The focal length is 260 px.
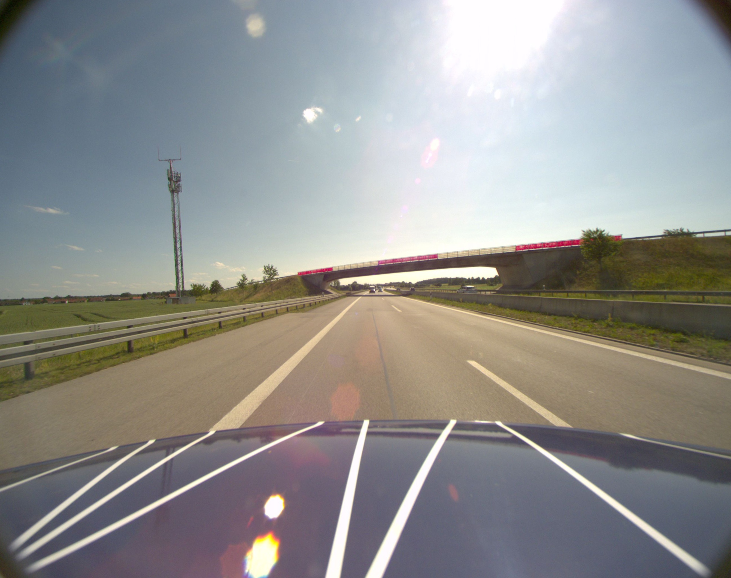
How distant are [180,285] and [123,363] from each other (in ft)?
253

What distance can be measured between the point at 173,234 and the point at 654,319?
87.5 metres

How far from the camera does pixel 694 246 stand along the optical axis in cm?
3325

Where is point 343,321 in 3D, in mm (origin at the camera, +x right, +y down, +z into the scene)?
(-1244, 1518, 13352)

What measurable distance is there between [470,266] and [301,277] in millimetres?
42993

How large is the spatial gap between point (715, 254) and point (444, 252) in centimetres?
3356

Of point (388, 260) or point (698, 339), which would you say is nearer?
point (698, 339)

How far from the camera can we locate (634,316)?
780 cm

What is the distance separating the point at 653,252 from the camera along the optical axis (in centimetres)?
3402

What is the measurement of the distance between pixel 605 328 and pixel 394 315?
922cm

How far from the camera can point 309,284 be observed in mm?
66635

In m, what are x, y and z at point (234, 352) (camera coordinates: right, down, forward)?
(-3.69, 1.69, 7.16)

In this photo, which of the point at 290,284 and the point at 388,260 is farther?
the point at 290,284

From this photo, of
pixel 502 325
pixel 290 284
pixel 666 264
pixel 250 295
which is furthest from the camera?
pixel 250 295

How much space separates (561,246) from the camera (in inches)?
1645

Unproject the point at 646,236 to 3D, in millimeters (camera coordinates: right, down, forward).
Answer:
(41368, -8232, 37939)

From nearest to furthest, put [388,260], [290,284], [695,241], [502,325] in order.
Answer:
[502,325] → [695,241] → [388,260] → [290,284]

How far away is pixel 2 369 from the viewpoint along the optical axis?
4.28 meters

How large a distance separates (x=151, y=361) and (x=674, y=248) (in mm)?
53942

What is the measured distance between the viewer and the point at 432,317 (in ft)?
45.5

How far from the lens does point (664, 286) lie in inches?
1137

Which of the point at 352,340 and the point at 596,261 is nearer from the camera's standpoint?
the point at 352,340

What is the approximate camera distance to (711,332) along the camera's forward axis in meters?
6.04
